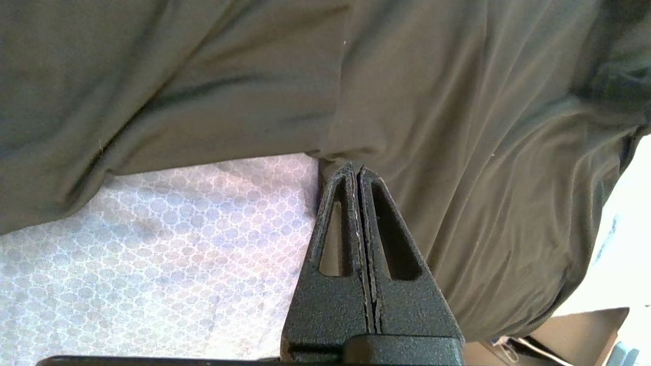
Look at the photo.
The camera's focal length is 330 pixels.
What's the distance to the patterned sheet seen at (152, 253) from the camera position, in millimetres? The camera is 174 millimetres from the patterned sheet seen at (152, 253).
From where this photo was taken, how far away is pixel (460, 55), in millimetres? About 215 millimetres from the camera.
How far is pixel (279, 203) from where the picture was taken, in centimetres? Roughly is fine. Its depth is about 20 centimetres.
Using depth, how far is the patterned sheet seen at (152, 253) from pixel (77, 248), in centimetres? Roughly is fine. Estimated: 3 centimetres.
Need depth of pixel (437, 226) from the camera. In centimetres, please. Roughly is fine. Close to 26 centimetres.
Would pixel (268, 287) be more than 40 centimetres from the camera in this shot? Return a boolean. false
